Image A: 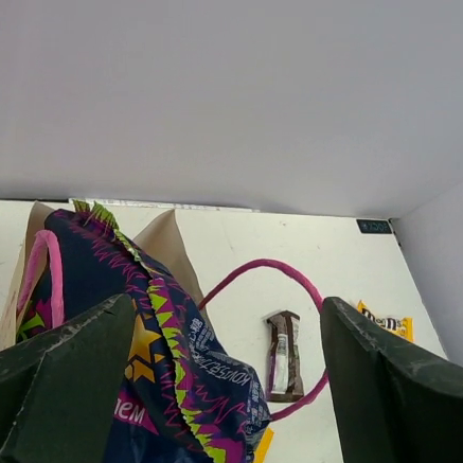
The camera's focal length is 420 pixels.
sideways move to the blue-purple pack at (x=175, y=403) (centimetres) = left: 1.8
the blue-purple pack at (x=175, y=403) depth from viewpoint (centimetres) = 15.0
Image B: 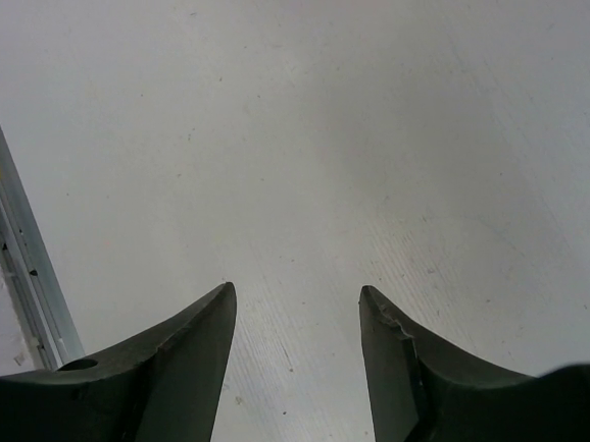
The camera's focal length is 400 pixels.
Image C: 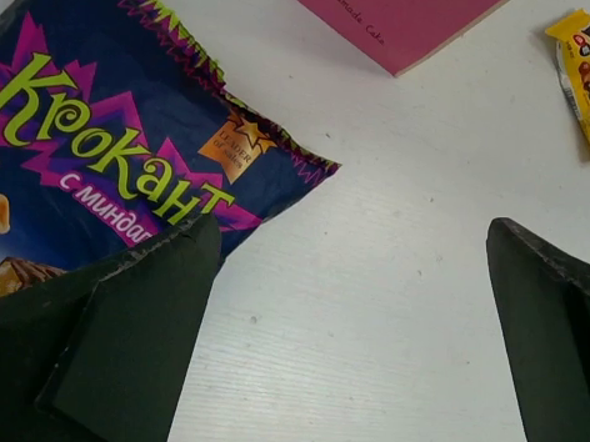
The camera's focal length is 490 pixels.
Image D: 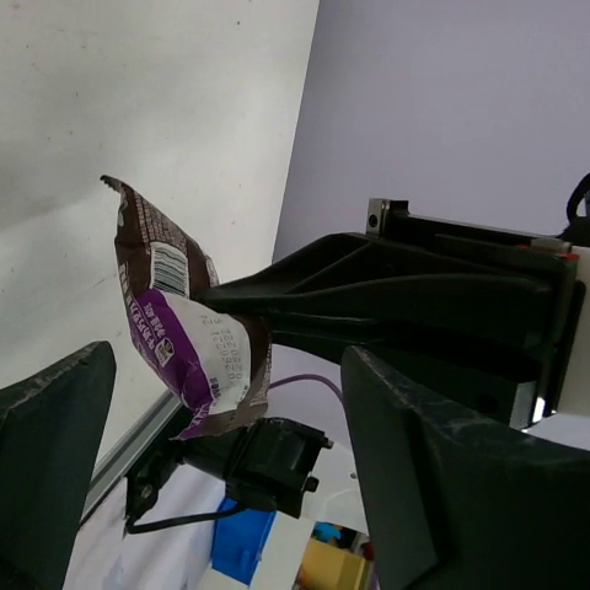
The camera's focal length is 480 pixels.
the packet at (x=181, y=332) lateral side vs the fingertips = left
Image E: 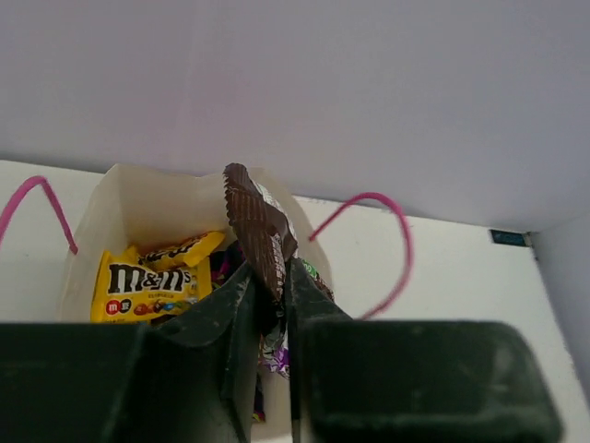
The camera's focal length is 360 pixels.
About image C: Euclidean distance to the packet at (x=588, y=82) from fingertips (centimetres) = 36.1
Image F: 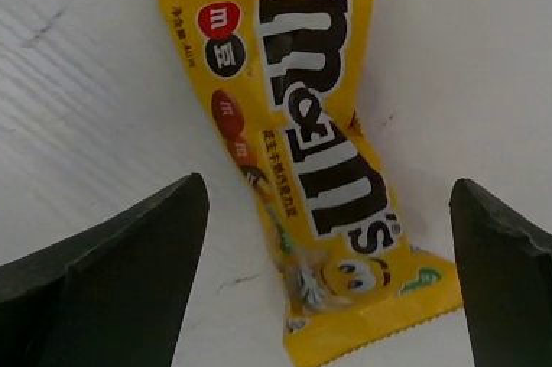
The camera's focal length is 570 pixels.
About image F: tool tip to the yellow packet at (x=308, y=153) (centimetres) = 1.2
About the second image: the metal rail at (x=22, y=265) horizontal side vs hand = left
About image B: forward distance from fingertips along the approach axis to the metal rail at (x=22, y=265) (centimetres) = 12.6
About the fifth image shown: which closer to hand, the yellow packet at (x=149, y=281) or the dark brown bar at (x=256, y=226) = dark brown bar
